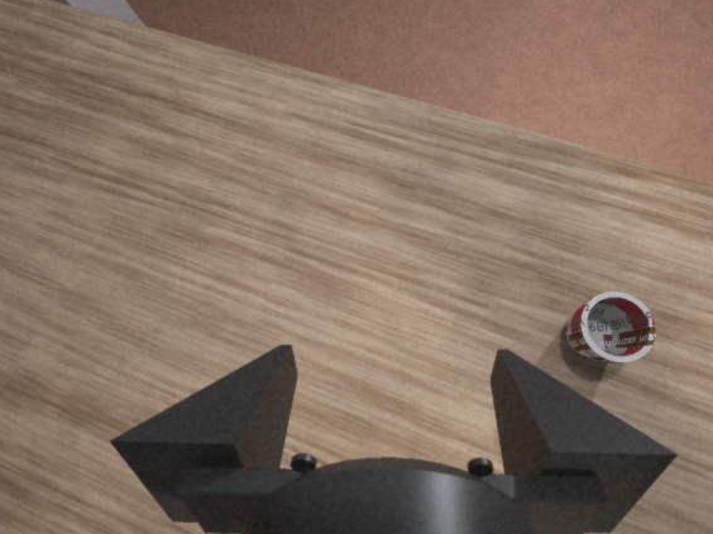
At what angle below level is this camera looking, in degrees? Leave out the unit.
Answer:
70
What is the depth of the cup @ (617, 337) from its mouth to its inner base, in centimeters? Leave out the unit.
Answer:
4
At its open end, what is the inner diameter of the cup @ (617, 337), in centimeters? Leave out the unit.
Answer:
4
